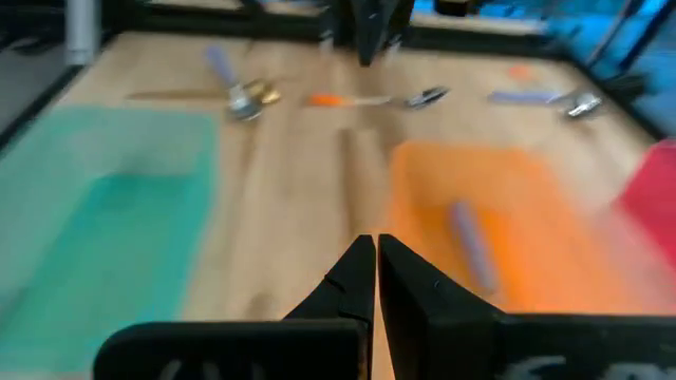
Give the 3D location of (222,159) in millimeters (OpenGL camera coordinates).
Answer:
(-122, 31, -341)

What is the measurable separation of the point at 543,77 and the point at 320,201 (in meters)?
0.444

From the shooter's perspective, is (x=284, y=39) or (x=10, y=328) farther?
(x=284, y=39)

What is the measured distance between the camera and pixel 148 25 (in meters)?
0.515

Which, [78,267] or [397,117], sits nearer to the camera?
[78,267]

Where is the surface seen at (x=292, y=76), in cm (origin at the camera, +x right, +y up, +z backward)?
(-7.2, 15.7, -46.7)

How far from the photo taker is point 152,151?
339 millimetres

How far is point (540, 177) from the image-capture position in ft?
1.214

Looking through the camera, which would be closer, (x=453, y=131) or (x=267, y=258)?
(x=267, y=258)

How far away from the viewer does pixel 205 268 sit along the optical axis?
0.258m

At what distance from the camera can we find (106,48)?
474 millimetres

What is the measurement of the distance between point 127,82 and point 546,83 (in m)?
0.588

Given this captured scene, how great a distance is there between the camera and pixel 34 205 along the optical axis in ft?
0.925

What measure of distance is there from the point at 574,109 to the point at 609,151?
89 millimetres

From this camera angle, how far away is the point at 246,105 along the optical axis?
407 millimetres

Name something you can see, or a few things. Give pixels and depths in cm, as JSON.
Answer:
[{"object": "purple-handled spoon", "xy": [471, 248], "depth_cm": 28.8}]

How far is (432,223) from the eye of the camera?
309 mm

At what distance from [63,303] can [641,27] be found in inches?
155.69
